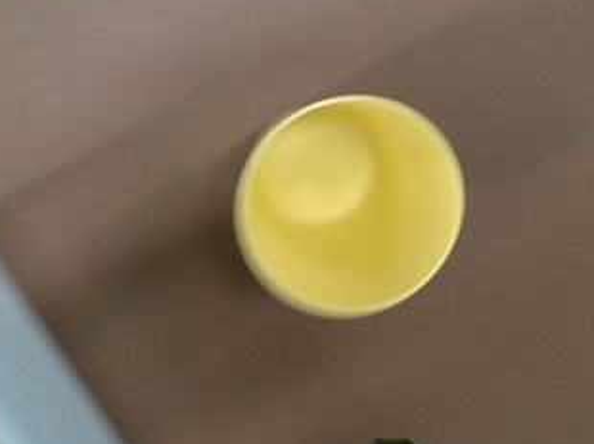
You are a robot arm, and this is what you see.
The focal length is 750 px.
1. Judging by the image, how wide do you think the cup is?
About 0.087 metres.
